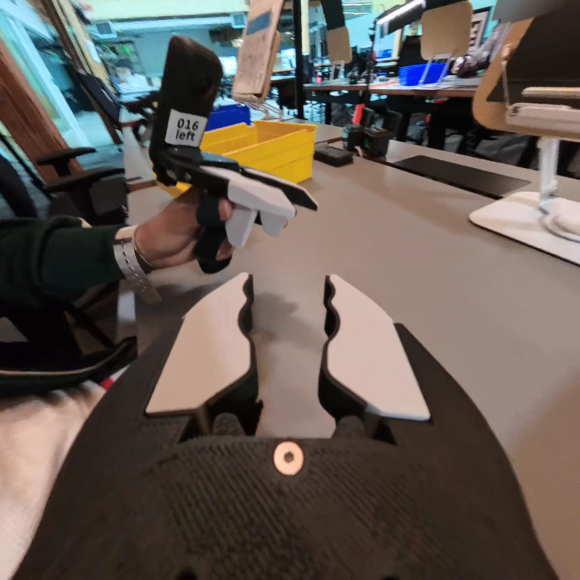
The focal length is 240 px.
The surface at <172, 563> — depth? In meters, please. Approx. 0.038m
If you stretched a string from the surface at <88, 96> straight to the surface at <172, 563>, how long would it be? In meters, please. Approx. 7.205m
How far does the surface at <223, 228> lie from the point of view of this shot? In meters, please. Approx. 0.225m
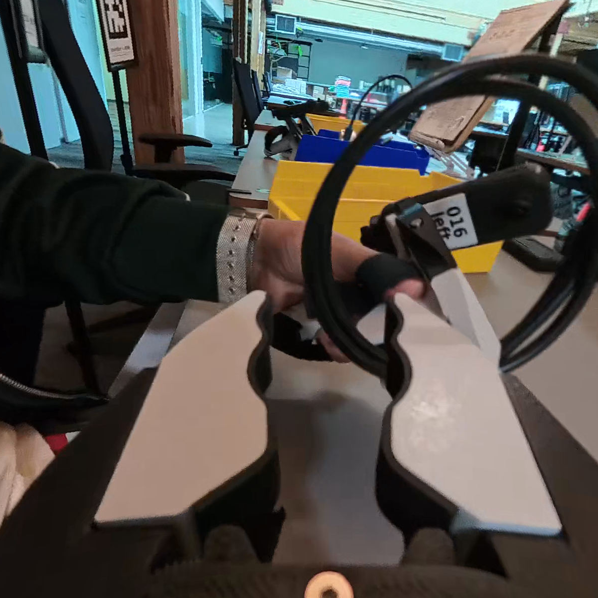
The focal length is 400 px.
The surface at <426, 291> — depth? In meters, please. Approx. 0.195m
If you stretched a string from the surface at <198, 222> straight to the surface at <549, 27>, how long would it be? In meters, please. Approx. 1.635m
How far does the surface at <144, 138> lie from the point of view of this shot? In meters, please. Approx. 1.431m
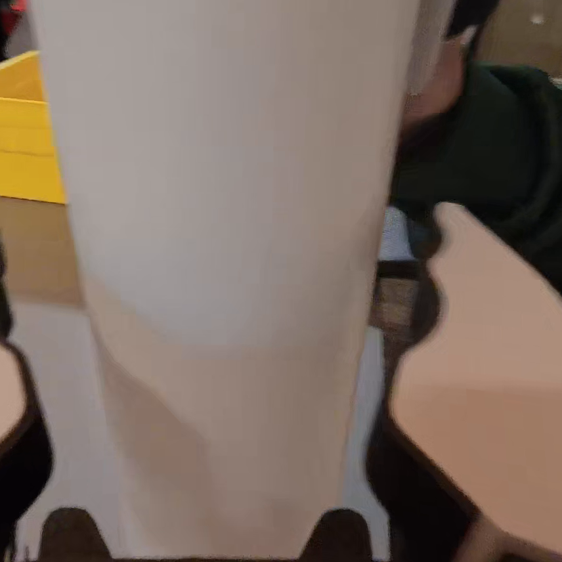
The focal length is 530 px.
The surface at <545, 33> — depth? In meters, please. Approx. 3.974m
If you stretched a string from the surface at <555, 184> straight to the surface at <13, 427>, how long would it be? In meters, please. Approx. 0.349m
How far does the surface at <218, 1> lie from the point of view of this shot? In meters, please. Approx. 0.074m
